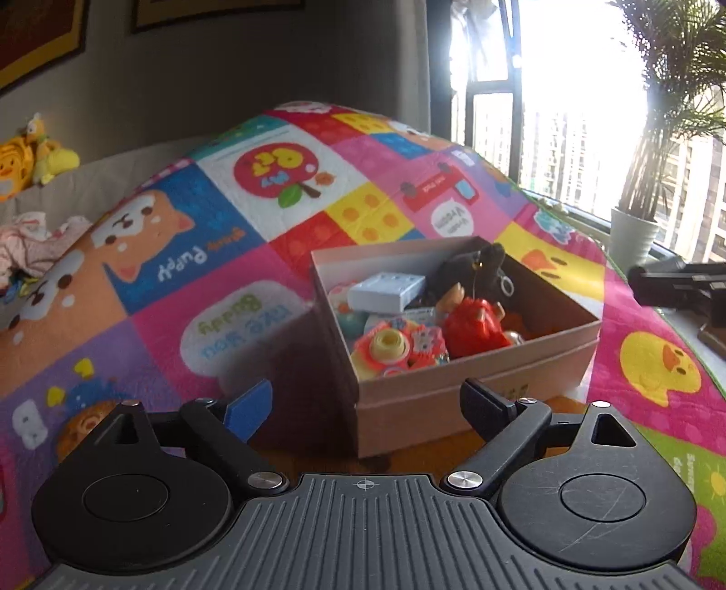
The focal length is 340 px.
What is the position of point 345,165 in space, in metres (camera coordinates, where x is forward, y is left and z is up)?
(0.505, 0.029, 0.211)

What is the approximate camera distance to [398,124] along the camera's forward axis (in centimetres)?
68.2

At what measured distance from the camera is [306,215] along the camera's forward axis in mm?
447

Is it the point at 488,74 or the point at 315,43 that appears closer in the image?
the point at 315,43

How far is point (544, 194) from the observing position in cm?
243.9

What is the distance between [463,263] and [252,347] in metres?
0.212

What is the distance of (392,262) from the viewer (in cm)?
35.3

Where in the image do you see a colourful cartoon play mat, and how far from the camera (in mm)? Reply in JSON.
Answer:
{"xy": [218, 254], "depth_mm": 376}

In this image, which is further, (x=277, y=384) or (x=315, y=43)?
(x=315, y=43)

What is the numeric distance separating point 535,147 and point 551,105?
16.40 inches

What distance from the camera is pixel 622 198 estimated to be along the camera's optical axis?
1.441 m

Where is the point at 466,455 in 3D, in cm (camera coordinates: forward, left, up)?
(20.2, -6.8, -10.4)

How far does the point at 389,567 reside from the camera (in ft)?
0.130

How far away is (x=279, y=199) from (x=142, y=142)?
0.961 metres

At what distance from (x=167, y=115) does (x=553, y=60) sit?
2.682 meters

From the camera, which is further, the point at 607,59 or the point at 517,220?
the point at 607,59

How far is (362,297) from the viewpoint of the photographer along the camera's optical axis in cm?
28.3

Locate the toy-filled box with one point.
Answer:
(453, 385)

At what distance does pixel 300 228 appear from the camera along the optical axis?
0.435 metres
